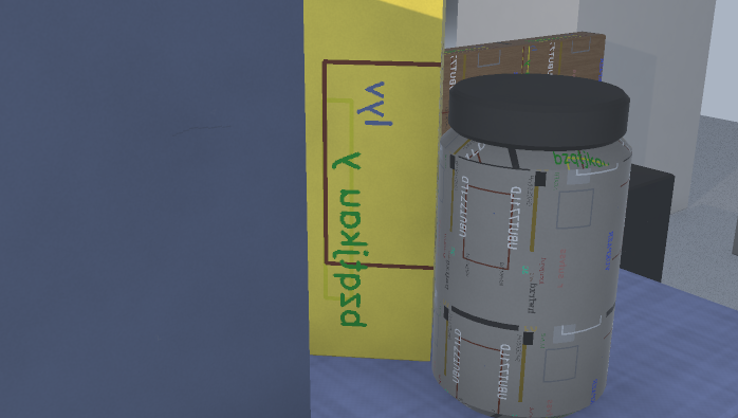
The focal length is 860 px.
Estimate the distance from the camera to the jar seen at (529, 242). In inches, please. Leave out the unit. 11
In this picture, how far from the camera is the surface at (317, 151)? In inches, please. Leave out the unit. 13
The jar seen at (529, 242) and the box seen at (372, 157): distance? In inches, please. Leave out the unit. 3
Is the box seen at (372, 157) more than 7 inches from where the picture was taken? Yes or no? yes
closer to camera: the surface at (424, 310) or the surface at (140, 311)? surface at (140, 311)
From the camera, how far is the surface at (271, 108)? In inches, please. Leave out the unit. 10
